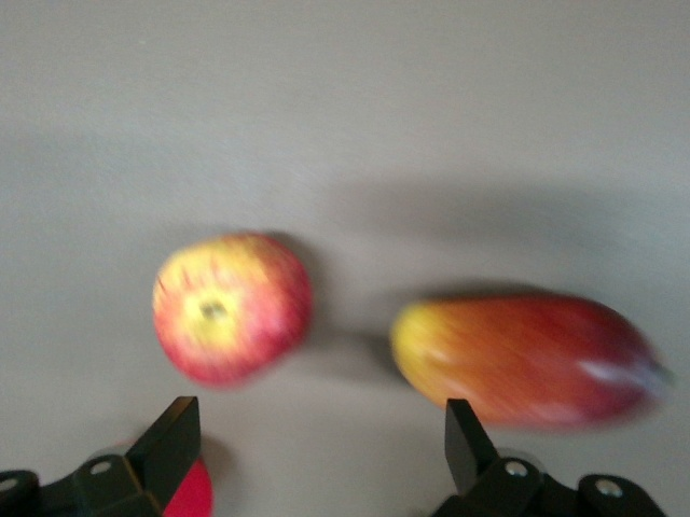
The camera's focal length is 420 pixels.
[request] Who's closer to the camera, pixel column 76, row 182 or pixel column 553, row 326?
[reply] Pixel column 553, row 326
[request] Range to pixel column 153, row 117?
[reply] 231 millimetres
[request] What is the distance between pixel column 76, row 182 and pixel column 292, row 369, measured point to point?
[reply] 168 millimetres
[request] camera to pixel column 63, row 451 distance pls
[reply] 273 millimetres
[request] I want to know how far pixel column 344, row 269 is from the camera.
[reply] 234 millimetres
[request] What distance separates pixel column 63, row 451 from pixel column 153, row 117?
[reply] 224 millimetres
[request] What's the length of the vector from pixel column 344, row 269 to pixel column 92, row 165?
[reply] 158 millimetres
